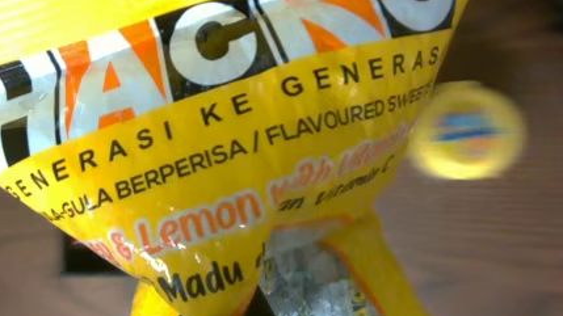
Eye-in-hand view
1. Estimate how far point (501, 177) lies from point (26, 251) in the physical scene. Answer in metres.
0.460 m
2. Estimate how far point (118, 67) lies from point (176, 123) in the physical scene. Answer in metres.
0.014 m
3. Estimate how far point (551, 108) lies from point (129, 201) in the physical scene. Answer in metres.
0.350 m
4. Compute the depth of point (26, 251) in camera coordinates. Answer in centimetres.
43.6 cm
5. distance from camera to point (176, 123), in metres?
0.069 m
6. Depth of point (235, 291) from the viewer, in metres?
0.072 m
